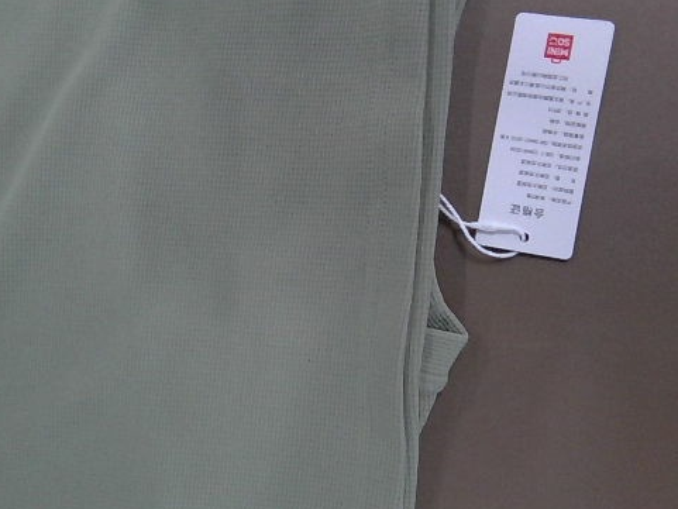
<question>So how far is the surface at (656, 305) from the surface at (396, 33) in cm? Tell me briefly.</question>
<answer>Around 15.7cm, point to point.</answer>
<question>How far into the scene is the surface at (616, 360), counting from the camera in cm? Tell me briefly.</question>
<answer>I'd say 26.7cm.</answer>
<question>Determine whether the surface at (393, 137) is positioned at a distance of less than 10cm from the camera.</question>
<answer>No</answer>
